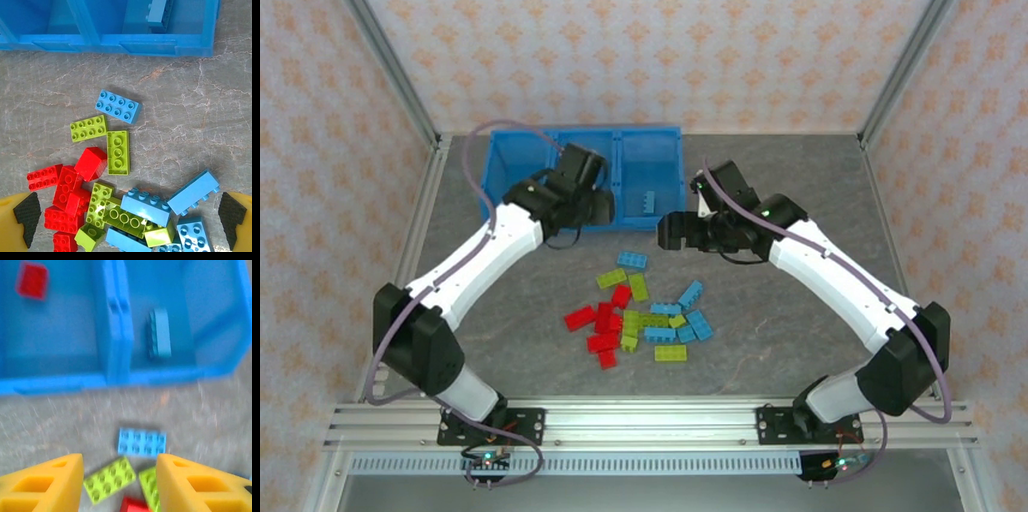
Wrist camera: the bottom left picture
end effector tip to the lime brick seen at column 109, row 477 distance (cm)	19.1
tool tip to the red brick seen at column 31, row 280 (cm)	28.3
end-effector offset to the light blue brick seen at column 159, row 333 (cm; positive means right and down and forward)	(5.5, -1.4, 21.9)
